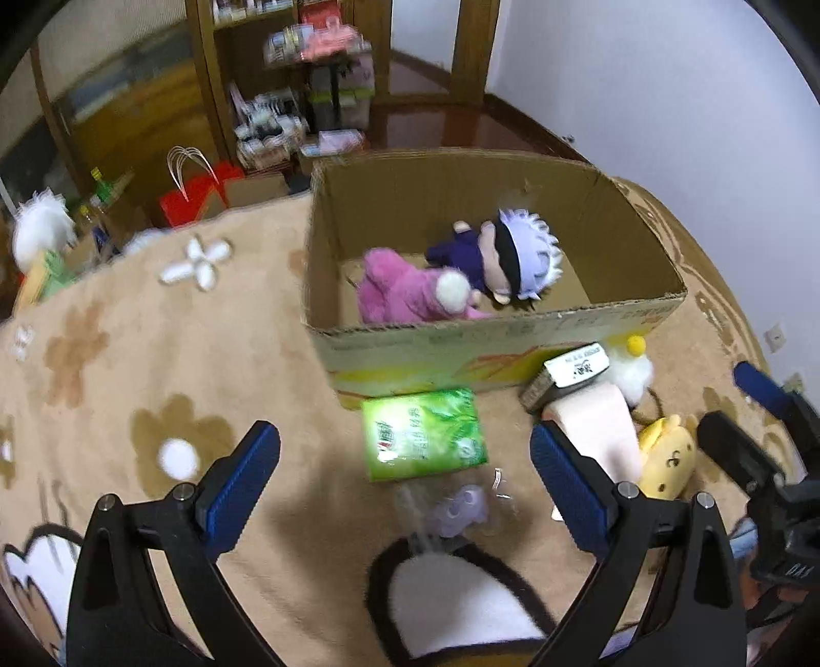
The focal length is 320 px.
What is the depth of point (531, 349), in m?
0.175
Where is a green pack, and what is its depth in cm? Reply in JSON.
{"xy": [423, 434], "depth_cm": 18.9}
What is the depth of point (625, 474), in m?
0.156
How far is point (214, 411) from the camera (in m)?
0.215
